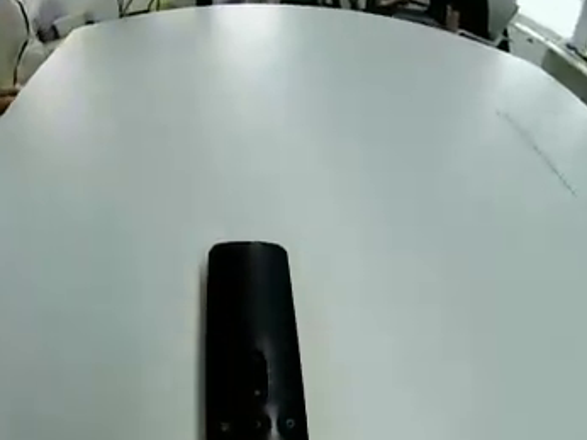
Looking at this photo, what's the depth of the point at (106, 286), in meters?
0.158

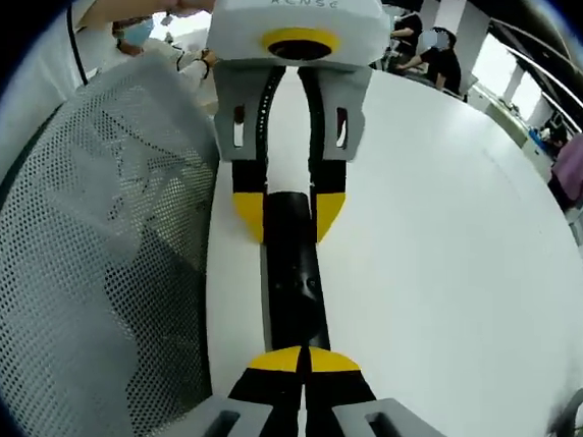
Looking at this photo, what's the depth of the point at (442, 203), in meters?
0.216

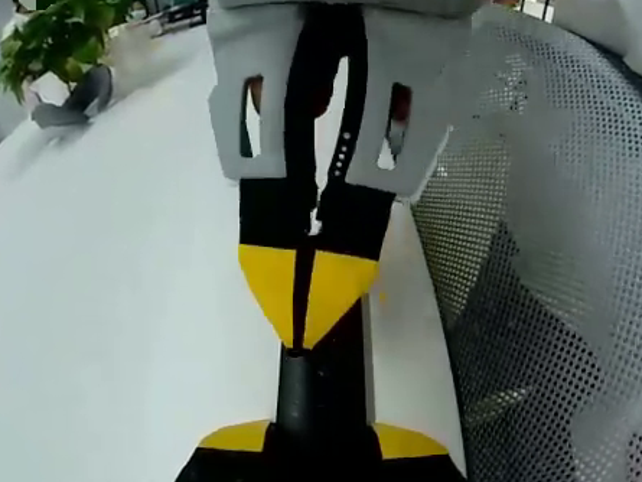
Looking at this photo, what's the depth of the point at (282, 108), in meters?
0.087

